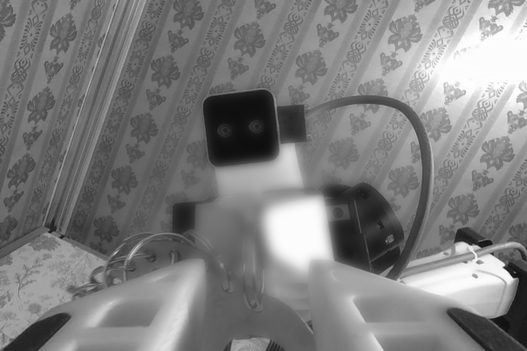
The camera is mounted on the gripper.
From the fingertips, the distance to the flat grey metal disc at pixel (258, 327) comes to 4cm.
